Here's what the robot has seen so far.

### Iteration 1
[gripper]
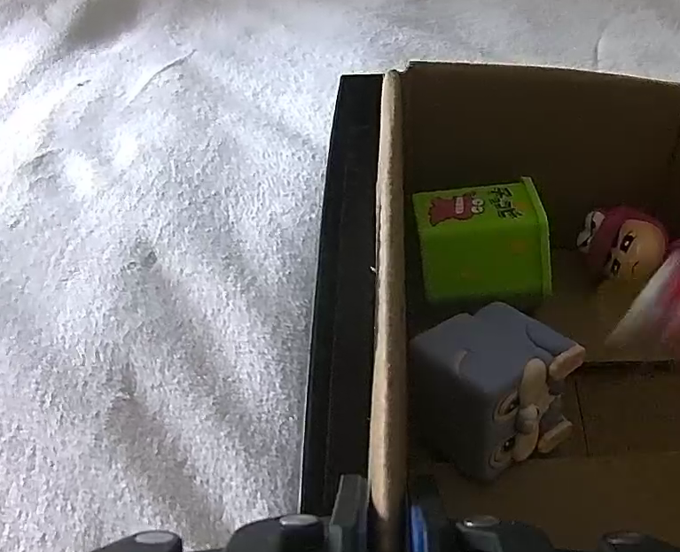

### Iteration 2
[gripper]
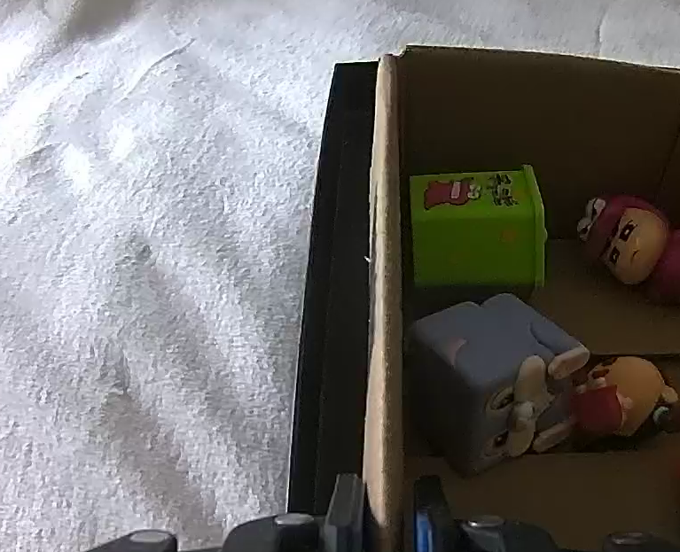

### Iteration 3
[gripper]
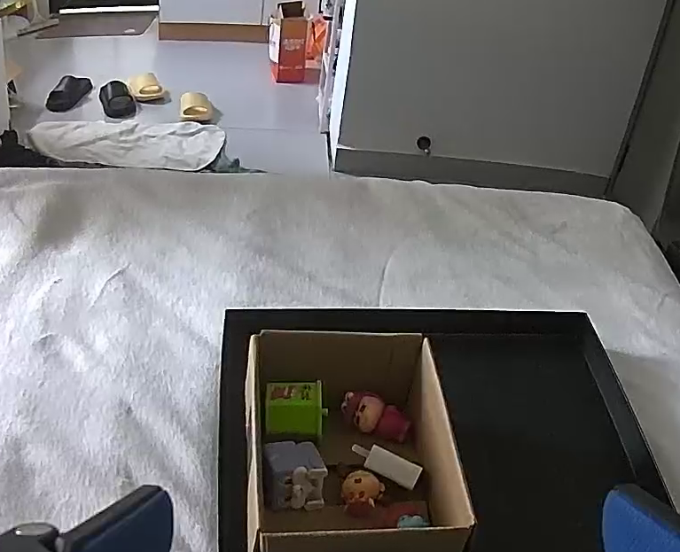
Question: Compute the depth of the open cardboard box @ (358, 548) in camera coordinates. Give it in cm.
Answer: 40.6 centimeters

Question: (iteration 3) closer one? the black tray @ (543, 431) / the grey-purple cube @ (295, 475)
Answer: the grey-purple cube

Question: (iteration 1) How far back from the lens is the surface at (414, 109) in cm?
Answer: 23.3 centimeters

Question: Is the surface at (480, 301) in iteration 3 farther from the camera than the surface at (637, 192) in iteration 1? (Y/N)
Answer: Y

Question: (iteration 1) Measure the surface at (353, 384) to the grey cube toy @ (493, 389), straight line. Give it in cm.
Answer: 6.5 centimeters

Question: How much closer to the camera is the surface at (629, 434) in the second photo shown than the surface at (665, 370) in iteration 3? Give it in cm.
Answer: 48.5 centimeters

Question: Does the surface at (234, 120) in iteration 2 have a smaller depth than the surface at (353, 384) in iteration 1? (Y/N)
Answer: N

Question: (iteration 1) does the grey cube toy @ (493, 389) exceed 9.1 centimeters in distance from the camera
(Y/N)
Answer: Y

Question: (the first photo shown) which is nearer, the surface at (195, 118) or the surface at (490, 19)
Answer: the surface at (195, 118)

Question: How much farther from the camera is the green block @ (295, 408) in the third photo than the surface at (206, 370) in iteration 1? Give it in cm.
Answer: 26.5 centimeters

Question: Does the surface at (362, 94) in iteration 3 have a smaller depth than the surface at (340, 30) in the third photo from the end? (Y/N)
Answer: N

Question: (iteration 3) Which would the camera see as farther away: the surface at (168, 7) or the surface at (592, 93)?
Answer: the surface at (168, 7)

